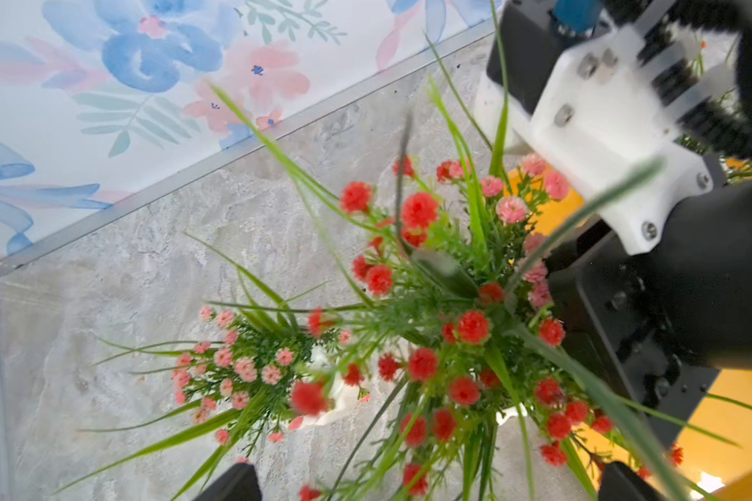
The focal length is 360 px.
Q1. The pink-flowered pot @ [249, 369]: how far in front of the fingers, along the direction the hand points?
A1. 101 mm more.

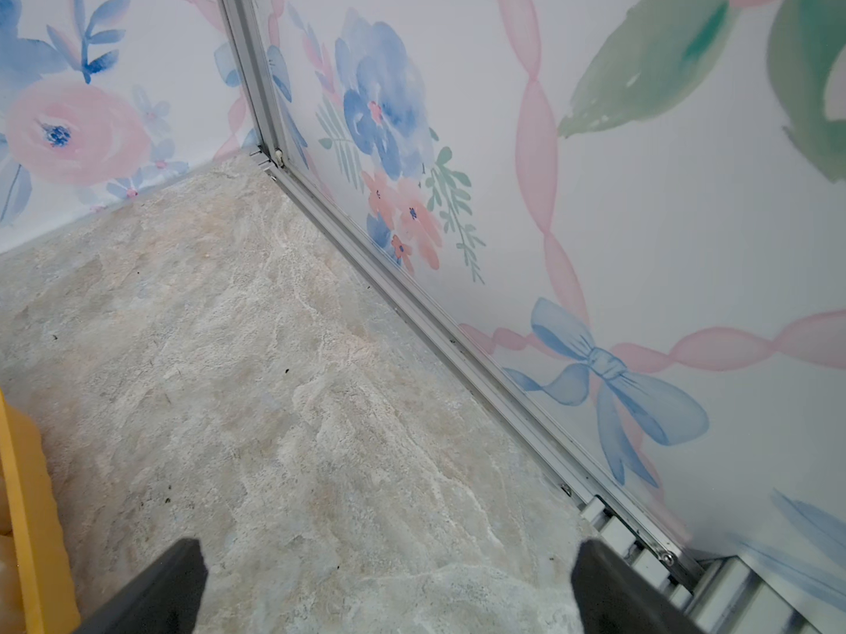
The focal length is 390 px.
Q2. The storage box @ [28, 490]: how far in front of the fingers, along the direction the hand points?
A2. 157 mm more.

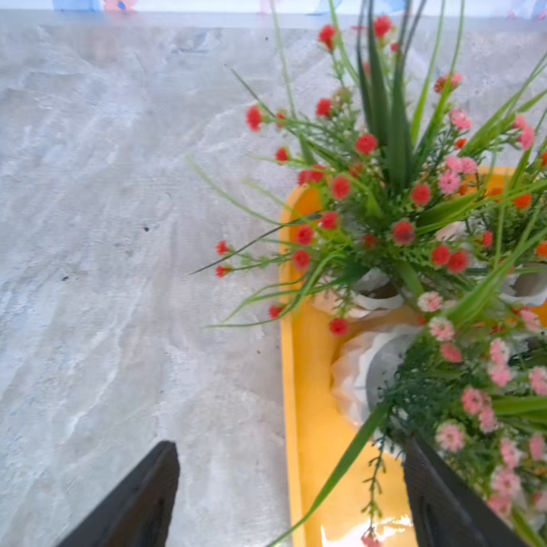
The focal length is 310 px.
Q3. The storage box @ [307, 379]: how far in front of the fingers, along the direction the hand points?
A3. 145 mm more.

